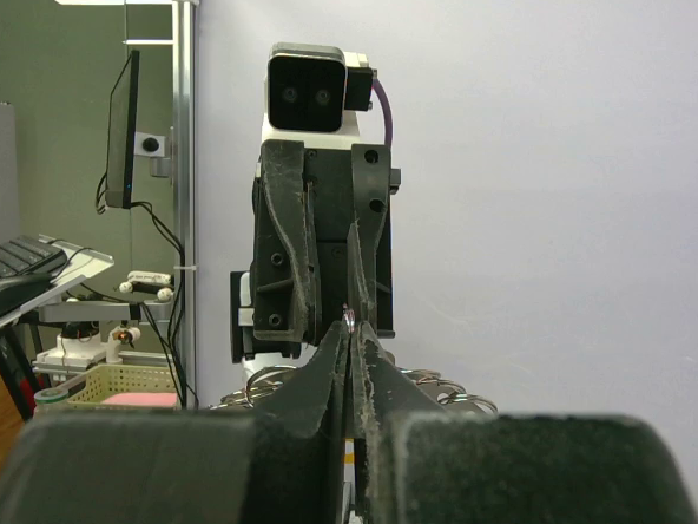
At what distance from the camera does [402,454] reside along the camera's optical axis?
3.4 centimetres

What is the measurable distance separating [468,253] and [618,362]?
0.299 meters

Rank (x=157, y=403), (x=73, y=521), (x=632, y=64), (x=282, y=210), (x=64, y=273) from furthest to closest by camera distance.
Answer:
(x=157, y=403) → (x=632, y=64) → (x=64, y=273) → (x=282, y=210) → (x=73, y=521)

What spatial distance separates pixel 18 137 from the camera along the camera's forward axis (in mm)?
2386

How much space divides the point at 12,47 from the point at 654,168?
2.877 m

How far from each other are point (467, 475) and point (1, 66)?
3.090 m

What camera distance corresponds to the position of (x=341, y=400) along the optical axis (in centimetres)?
8.4

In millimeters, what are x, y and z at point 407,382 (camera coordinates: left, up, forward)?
(-12, -25, 93)

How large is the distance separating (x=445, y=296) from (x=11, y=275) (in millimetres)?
638

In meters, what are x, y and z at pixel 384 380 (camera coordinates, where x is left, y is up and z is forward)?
(-0.007, -0.024, 0.094)

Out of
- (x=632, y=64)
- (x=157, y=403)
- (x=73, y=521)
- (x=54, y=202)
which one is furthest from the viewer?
(x=54, y=202)

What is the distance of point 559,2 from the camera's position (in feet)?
2.266

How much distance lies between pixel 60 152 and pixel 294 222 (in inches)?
104.85

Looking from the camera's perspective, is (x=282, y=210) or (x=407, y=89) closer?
(x=282, y=210)

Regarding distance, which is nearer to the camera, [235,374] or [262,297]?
[262,297]

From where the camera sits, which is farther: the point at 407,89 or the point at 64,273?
the point at 407,89

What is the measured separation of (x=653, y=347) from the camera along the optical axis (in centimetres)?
71.9

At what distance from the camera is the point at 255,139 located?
0.763 meters

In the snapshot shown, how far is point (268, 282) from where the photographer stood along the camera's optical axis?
0.748ft

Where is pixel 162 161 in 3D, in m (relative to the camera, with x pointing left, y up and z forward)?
(0.306, 0.165, 0.761)

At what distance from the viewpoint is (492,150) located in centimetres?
72.1

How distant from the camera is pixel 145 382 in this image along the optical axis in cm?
112.0

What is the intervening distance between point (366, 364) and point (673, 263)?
78.0cm
